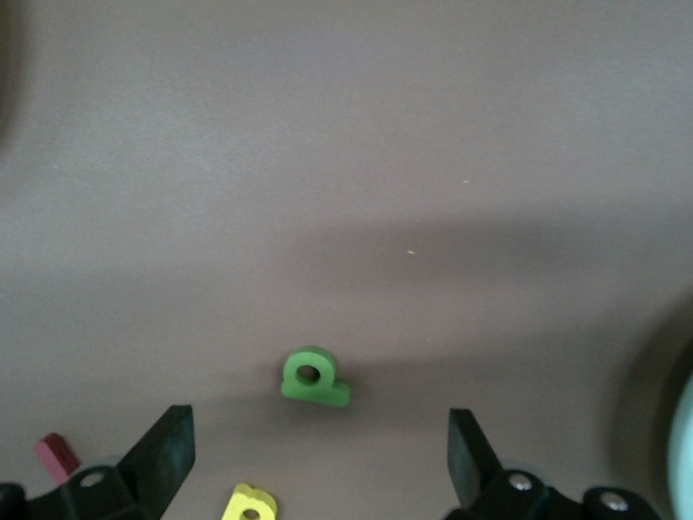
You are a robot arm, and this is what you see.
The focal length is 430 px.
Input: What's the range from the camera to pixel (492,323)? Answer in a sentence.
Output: From the lens, pixel (492,323) is about 8.0 in away.
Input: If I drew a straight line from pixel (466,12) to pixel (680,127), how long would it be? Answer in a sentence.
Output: Pixel (680,127) lies at a distance from pixel (466,12) of about 4.2 in.
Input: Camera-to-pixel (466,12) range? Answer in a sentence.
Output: Pixel (466,12) has a depth from the camera of 7.2 in.
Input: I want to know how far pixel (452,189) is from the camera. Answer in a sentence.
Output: Pixel (452,189) sits 7.7 in from the camera.
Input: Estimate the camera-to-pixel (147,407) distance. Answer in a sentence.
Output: Relative to the camera, pixel (147,407) sits at a depth of 8.5 in.
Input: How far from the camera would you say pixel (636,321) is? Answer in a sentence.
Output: Looking through the camera, pixel (636,321) is about 7.9 in away.
